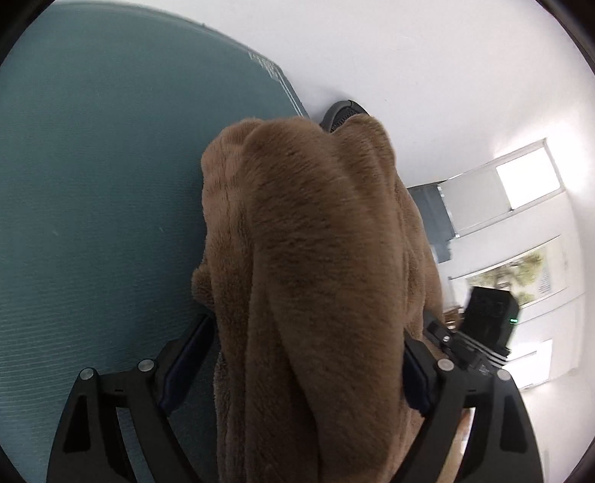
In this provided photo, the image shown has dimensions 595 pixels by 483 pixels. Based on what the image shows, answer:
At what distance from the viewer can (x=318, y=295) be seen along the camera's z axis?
6.6 cm

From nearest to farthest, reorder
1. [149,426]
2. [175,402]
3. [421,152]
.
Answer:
1. [149,426]
2. [175,402]
3. [421,152]

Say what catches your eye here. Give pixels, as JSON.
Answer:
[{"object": "mat", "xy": [90, 184]}]

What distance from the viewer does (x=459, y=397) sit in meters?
0.05

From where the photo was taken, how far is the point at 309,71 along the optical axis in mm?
445

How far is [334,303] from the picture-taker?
0.06 metres

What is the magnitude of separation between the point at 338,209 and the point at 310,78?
55.6 centimetres

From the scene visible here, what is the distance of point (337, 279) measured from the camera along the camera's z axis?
0.07 m

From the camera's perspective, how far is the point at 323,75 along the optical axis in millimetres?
467

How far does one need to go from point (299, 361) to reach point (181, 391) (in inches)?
1.98

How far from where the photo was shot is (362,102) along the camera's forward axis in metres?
0.62

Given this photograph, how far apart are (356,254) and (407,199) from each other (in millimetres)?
72

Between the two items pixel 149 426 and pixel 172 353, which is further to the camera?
pixel 172 353

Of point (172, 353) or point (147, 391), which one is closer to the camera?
point (147, 391)

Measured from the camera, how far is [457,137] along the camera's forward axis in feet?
3.19

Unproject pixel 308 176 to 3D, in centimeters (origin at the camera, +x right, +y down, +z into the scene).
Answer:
(0.3, -2.1, 7.3)

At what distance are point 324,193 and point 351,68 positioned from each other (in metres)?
0.59

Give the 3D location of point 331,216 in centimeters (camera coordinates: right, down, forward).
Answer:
(1.0, -0.7, 6.9)
